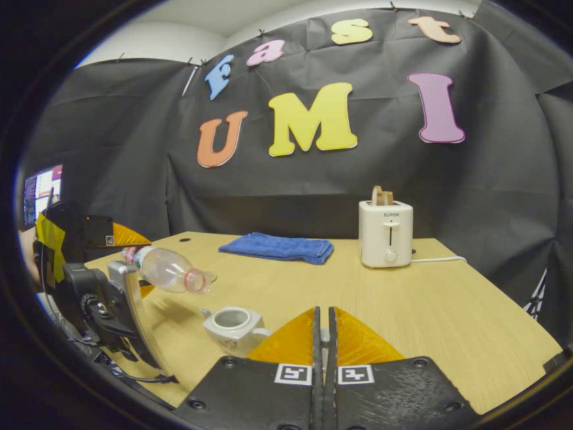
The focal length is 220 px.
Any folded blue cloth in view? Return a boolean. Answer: True
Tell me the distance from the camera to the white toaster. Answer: 0.446 metres
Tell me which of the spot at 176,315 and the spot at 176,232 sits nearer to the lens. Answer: The spot at 176,315
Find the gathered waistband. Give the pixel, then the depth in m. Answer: Not visible
